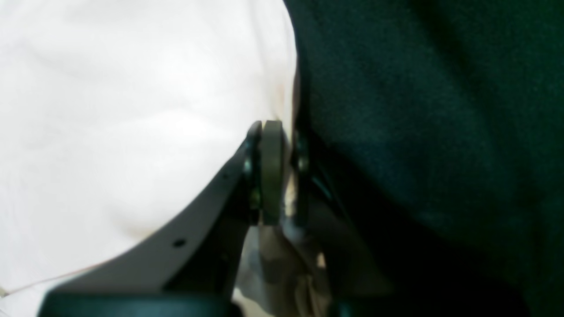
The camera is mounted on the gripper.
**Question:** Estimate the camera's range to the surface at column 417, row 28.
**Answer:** Close to 10.0cm.

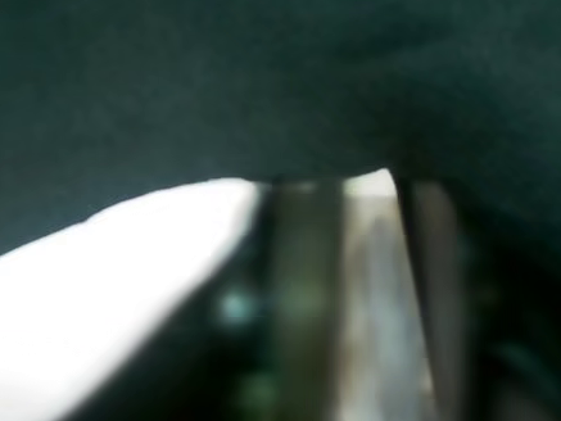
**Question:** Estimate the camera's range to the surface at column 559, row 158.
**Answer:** Close to 14.5cm.

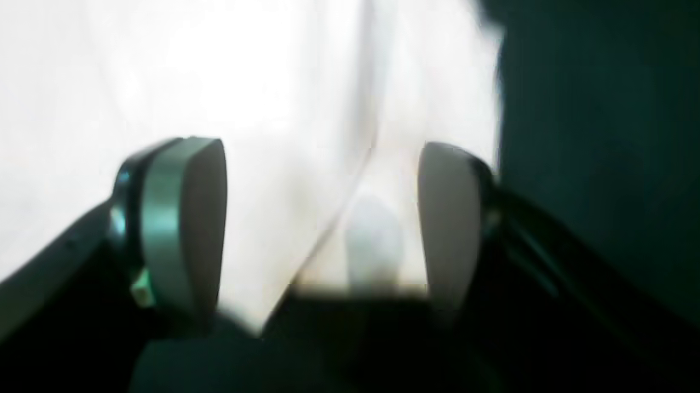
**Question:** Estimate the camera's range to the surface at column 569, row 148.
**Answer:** Close to 20.8cm.

